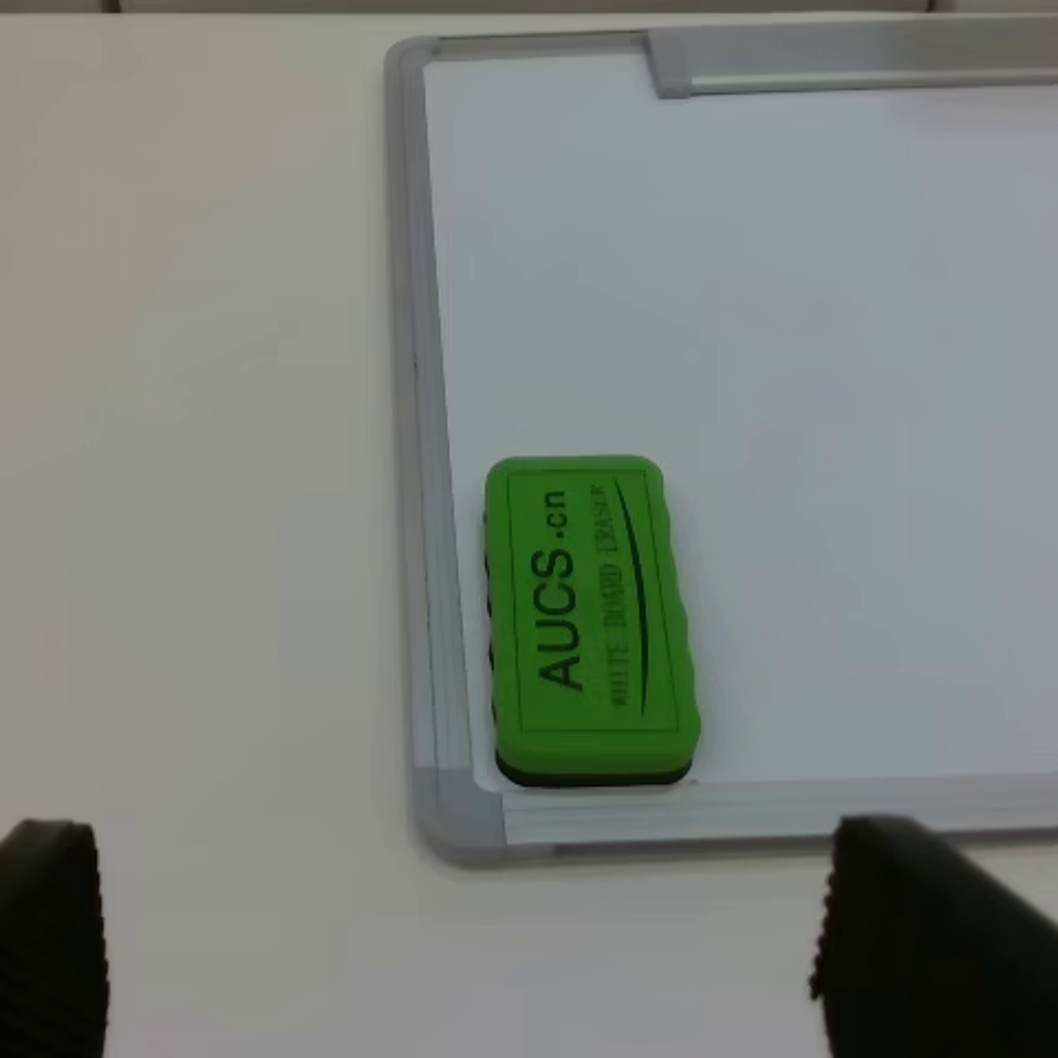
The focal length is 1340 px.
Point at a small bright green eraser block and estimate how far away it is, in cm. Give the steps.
Location: (591, 662)
Endpoints: (492, 625), (684, 616)
Apparent size = √((684 − 492)² + (625 − 616)²) = 192 px
Actual size ≈ 5.7 cm
Depth = focal length × actual size / apparent size = 1340 × 5.7 / 192 = 39.8 cm
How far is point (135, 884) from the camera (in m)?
0.377
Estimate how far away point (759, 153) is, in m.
0.561
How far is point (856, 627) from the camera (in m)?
0.425
